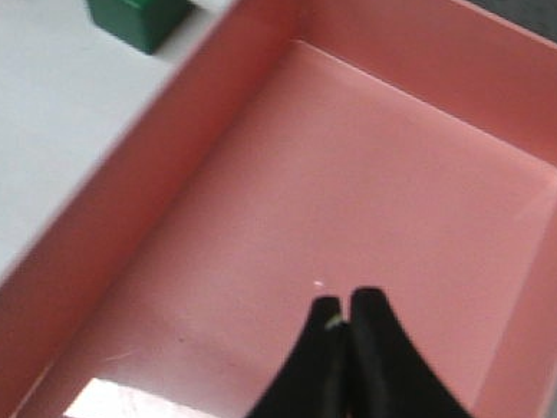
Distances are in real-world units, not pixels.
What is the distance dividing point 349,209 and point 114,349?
160 millimetres

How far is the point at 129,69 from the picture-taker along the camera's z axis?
19.01 inches

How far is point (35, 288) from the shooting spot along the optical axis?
340mm

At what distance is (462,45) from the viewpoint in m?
0.41

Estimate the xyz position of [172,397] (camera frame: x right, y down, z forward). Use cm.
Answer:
(-5.6, 10.0, 39.7)

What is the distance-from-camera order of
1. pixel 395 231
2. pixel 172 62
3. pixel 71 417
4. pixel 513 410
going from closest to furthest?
pixel 513 410, pixel 71 417, pixel 395 231, pixel 172 62

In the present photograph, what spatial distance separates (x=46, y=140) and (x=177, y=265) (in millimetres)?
120

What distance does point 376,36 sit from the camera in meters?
0.45

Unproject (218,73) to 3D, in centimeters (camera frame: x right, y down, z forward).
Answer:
(-3.5, -7.8, 41.0)

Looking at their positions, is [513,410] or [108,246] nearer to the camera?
[513,410]

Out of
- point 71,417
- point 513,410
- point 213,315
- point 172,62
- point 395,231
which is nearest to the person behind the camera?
point 513,410

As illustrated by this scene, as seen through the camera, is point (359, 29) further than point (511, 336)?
Yes

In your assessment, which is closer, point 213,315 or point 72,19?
point 213,315

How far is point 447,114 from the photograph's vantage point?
0.48 meters

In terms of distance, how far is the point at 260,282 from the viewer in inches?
16.77

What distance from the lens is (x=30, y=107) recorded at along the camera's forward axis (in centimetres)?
46.8

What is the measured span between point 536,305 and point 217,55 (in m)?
0.23

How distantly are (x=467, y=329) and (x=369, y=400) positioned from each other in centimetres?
35.9

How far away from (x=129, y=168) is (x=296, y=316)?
0.13 m

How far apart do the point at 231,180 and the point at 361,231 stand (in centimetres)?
8.8

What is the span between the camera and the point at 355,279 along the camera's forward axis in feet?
1.41

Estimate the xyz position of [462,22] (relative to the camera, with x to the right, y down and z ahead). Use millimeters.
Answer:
(107, -108, 398)

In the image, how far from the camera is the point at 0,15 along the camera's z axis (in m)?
0.49
